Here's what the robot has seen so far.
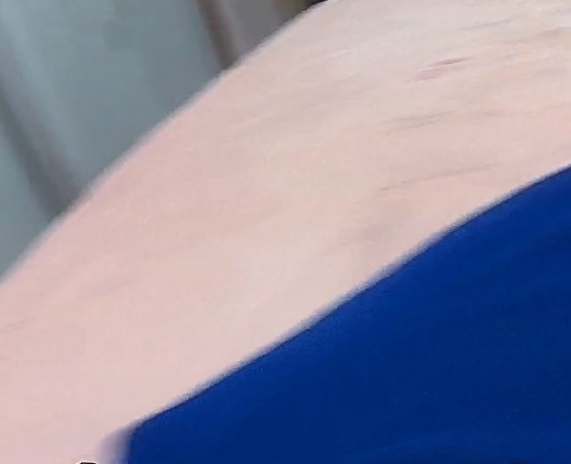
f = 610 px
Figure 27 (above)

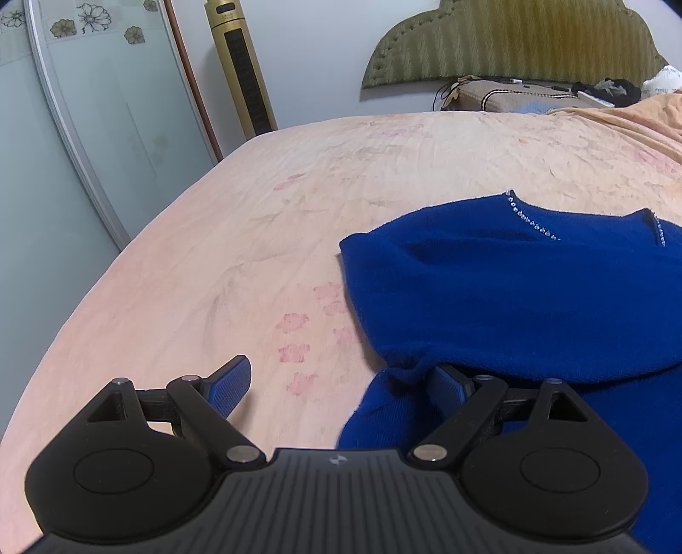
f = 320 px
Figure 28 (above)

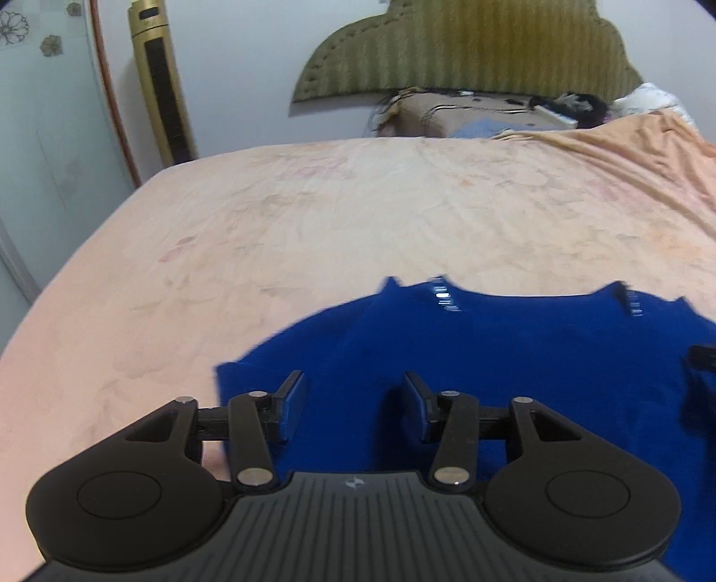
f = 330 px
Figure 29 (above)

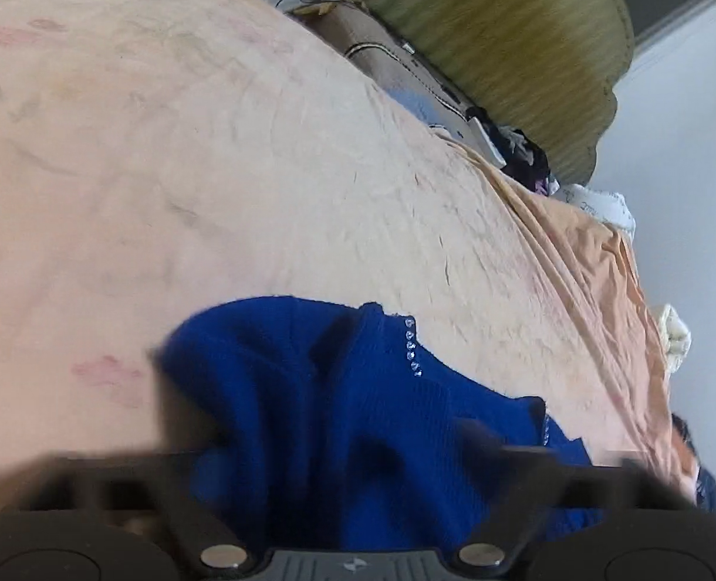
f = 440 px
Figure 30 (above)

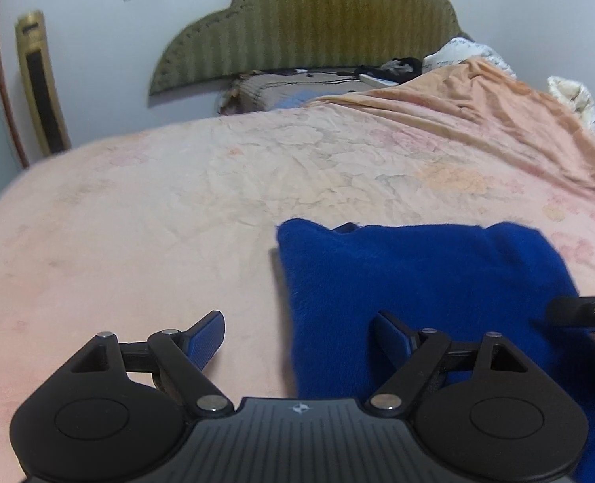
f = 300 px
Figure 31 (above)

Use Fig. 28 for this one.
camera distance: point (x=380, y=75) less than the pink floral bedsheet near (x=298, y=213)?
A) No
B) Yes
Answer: A) No
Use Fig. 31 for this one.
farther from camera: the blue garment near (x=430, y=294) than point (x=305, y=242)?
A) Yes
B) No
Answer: B) No
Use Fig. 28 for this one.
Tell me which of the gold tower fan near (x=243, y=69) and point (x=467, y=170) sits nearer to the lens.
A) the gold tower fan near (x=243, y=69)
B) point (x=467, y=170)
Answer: B) point (x=467, y=170)
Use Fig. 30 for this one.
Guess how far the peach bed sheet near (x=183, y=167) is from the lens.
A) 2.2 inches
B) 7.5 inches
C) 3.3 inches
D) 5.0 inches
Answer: B) 7.5 inches
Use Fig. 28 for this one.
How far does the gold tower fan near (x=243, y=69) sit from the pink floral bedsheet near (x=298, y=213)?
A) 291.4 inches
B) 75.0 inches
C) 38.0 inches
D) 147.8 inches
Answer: C) 38.0 inches
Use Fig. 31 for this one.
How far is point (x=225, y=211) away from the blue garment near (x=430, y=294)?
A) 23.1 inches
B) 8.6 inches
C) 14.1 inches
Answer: B) 8.6 inches
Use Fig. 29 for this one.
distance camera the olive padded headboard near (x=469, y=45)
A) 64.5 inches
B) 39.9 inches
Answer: B) 39.9 inches
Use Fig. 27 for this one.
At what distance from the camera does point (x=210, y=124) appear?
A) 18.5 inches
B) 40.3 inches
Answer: A) 18.5 inches
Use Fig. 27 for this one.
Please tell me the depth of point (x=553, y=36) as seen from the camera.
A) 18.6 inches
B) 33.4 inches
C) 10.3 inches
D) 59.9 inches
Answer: A) 18.6 inches
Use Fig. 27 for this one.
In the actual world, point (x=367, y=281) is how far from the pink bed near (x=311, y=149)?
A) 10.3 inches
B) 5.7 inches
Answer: B) 5.7 inches
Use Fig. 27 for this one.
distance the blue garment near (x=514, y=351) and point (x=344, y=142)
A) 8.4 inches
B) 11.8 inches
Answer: A) 8.4 inches
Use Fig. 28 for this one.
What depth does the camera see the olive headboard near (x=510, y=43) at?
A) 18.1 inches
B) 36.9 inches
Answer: B) 36.9 inches
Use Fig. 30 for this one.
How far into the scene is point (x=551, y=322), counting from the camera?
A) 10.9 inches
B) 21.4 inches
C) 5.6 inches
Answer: B) 21.4 inches
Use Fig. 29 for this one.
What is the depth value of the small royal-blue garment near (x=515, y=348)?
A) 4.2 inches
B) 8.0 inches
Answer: B) 8.0 inches
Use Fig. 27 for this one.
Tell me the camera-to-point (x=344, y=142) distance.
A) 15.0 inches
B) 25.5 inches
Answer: A) 15.0 inches
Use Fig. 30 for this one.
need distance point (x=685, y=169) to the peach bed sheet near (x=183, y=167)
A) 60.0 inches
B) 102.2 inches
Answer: B) 102.2 inches
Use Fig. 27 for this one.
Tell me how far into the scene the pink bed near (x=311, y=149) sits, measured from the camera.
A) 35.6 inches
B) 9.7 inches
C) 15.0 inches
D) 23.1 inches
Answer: C) 15.0 inches
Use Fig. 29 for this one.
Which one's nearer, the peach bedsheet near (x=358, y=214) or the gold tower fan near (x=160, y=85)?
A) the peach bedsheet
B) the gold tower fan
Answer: A) the peach bedsheet
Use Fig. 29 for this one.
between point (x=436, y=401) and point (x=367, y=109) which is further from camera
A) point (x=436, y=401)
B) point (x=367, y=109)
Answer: B) point (x=367, y=109)
